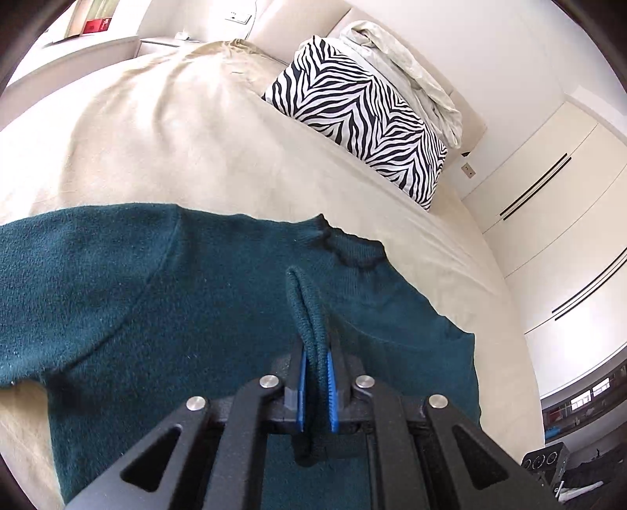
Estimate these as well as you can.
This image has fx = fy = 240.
1. Estimate the real-world distance between the surface at <310, 128> and the surface at <409, 319>. Answer in metres.
0.490 metres.
2. Estimate the camera's range to the surface at <164, 163>. Answer in metres.
0.207 metres.
3. What's the camera depth reading for the surface at <310, 128> in metres?
0.517 metres.
4. how far away is the surface at <409, 319> from the camera in this shot
Answer in metres.
0.288 metres.
5. Taking depth into account, what's the distance between the surface at <332, 275> and the surface at <259, 165> in metres?
0.180 metres.
